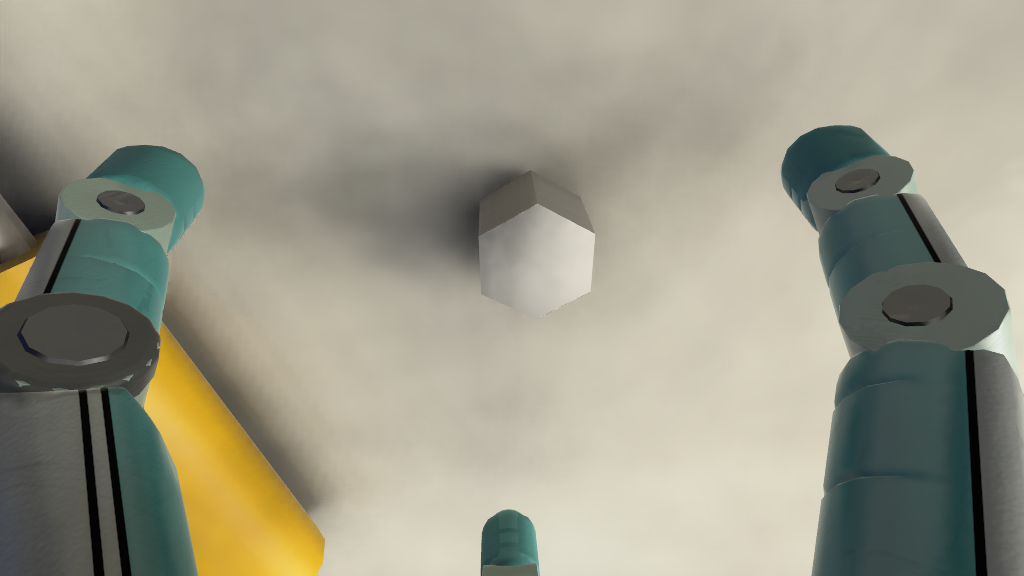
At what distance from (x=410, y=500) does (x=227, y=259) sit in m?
0.123

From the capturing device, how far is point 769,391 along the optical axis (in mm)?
195

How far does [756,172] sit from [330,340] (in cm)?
14.3

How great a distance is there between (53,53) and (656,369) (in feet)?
0.639

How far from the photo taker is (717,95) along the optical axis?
13.9 centimetres

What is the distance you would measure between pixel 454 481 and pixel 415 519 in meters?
0.030

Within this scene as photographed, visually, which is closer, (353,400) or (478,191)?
(478,191)

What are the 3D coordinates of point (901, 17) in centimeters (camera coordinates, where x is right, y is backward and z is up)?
(9.7, -13.1, 6.8)

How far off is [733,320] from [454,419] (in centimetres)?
10.6

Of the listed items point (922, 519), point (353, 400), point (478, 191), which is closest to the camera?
point (922, 519)

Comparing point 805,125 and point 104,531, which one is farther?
point 805,125

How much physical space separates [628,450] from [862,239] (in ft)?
0.481

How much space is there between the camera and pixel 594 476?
0.708 ft

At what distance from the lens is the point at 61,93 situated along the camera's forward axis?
13.3 cm

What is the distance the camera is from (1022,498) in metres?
0.049

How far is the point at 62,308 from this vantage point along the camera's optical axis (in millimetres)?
66

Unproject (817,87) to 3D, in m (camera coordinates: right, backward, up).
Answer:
(0.081, -0.139, 0.053)

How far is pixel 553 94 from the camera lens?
0.137 meters

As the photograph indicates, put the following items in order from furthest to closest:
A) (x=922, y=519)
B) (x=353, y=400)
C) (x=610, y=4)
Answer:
(x=353, y=400) → (x=610, y=4) → (x=922, y=519)

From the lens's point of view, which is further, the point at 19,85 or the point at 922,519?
the point at 19,85

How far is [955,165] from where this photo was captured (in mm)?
151

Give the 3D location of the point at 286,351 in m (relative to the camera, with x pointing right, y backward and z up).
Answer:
(-0.076, -0.177, -0.022)

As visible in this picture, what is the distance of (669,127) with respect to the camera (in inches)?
5.62
